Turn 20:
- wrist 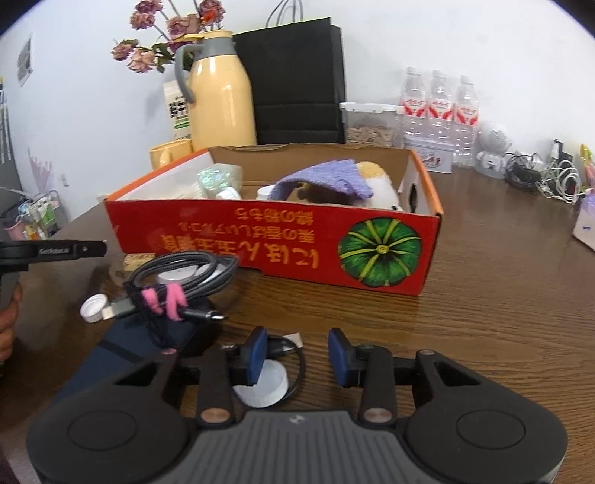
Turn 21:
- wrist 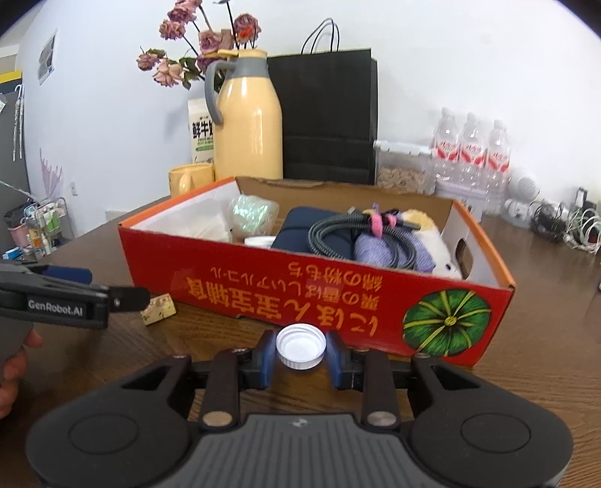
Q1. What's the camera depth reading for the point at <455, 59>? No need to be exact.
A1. 427 millimetres

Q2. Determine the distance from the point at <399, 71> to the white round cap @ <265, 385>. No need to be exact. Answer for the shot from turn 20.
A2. 684 millimetres

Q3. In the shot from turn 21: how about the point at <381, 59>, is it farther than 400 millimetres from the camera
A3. yes

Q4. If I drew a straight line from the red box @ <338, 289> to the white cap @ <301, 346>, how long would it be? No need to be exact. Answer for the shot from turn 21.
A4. 57 millimetres

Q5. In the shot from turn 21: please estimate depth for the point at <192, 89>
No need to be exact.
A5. 696 millimetres

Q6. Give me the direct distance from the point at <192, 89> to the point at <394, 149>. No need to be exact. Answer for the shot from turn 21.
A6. 658 millimetres

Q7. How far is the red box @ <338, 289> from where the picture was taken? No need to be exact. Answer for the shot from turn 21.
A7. 174 millimetres

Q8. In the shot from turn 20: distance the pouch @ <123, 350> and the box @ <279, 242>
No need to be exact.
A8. 135 millimetres

